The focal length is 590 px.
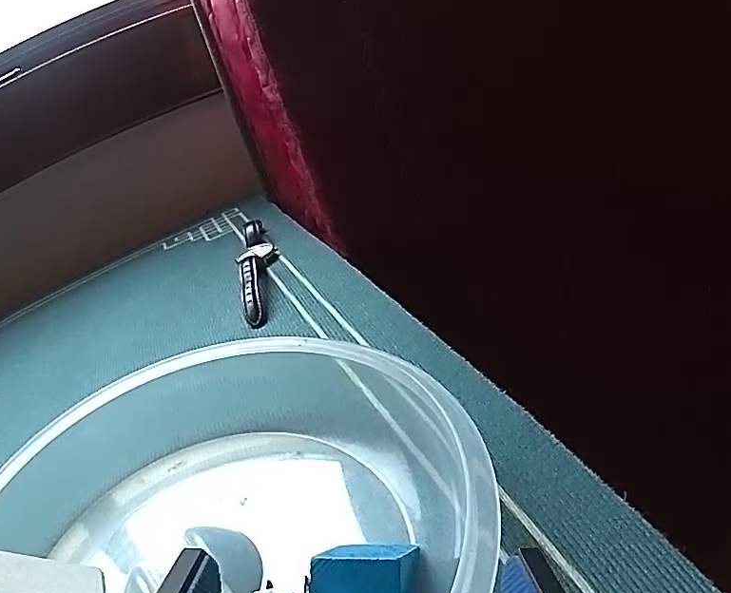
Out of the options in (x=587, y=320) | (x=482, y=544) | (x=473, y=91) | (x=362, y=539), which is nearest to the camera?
(x=482, y=544)

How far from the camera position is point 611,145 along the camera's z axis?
51.5 cm

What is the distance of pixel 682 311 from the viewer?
0.616 m

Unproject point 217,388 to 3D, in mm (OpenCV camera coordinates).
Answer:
(-71, 43, 271)

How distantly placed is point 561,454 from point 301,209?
1.186ft

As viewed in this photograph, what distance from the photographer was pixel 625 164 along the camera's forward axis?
1.732 feet

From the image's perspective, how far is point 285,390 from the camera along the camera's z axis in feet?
0.865

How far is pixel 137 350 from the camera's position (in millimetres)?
384

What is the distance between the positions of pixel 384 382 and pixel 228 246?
12.62 inches

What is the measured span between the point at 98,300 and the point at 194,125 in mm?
246

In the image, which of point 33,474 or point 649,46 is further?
point 649,46

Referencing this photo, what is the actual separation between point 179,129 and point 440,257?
348 mm

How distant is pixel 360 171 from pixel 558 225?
0.195 meters

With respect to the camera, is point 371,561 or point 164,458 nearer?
point 371,561

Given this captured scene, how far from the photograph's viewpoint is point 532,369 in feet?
1.800

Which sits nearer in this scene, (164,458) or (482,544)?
(482,544)

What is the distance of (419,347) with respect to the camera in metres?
0.297

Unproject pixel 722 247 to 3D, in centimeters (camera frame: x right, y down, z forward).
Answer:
(43.1, -7.8, 61.9)

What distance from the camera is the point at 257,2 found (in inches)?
15.19

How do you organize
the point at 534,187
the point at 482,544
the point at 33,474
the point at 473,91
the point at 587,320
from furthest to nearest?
1. the point at 587,320
2. the point at 534,187
3. the point at 473,91
4. the point at 33,474
5. the point at 482,544

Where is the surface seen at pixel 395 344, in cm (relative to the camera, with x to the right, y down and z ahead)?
(1.6, 2.5, 30.5)

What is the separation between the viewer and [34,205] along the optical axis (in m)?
0.586

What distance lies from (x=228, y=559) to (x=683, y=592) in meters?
0.162
